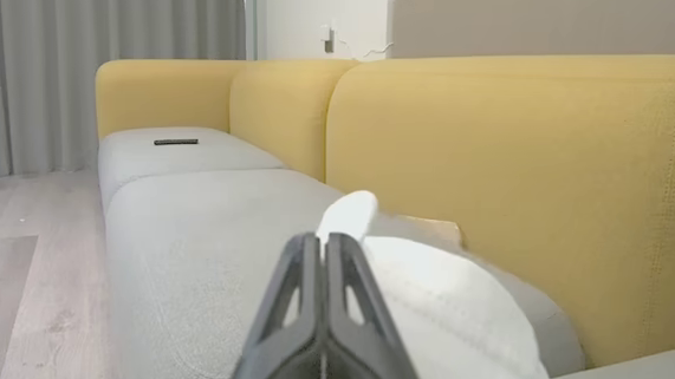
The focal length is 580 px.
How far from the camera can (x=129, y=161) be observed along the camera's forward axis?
179.8cm

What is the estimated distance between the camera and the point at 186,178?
1437 millimetres

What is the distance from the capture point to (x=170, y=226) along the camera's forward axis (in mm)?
1046

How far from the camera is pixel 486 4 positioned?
151.4cm

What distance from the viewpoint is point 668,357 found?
0.617 meters

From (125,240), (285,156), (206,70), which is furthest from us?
(206,70)

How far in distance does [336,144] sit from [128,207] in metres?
0.628

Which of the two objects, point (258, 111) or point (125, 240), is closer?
point (125, 240)

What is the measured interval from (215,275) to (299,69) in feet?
4.258

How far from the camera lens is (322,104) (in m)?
1.766

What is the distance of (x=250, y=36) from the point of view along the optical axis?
367.1 centimetres

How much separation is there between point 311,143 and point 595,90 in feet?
3.507

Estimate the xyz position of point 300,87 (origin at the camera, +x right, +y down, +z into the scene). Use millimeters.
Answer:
(-121, -331, 1885)

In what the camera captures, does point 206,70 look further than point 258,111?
Yes

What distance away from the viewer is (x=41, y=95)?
3358 mm

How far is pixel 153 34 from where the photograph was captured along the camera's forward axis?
3.554 meters

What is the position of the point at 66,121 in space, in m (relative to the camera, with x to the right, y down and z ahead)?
(-1.644, -0.418, 3.444)

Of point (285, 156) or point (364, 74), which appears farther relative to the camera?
point (285, 156)

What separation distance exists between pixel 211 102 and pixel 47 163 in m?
1.326

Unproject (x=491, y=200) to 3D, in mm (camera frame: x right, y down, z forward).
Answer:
(269, 19, 1024)

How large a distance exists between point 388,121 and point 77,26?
2.707m

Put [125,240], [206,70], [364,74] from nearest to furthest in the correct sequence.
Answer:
[125,240], [364,74], [206,70]

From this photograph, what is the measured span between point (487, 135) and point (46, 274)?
1439mm
